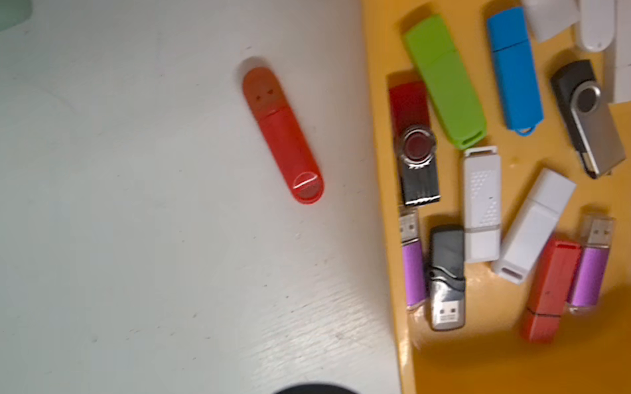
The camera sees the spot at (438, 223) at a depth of 23 centimeters.
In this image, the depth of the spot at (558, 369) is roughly 24 centimeters.
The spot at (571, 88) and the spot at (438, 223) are 9 centimeters apart.
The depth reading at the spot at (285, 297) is 23 centimeters.
